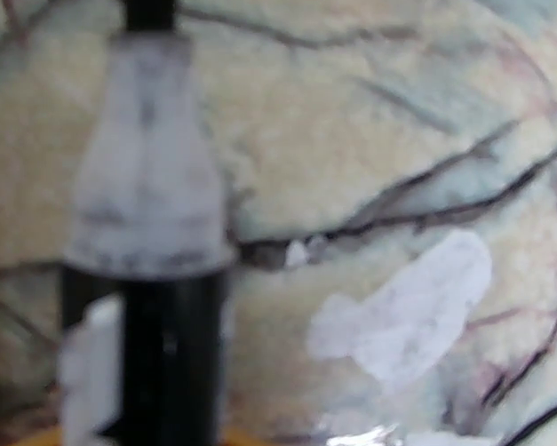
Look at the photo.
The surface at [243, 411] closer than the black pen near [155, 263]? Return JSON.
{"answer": false}
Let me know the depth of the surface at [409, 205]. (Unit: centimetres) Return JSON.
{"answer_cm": 10.1}
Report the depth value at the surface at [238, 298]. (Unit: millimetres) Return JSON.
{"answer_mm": 99}
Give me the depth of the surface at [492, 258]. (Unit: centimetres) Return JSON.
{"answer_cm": 10.5}
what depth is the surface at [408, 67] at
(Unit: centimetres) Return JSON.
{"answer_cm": 9.8}
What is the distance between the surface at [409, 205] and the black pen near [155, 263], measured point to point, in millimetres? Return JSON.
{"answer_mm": 67}
